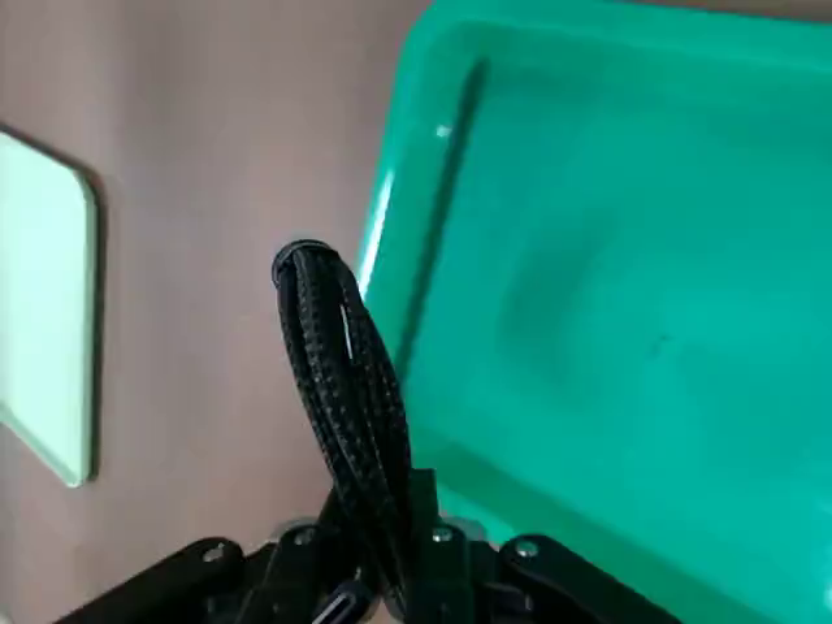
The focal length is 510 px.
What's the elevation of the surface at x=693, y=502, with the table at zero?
0 millimeters
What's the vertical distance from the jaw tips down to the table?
141 millimeters
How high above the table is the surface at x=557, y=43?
21 millimeters
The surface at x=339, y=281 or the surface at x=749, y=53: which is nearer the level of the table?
The surface at x=749, y=53
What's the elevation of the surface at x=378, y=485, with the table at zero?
165 millimeters
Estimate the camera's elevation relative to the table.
256 millimeters
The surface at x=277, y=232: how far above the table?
0 millimeters
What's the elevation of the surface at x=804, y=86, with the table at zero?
17 millimeters
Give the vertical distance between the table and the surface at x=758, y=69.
23 millimeters
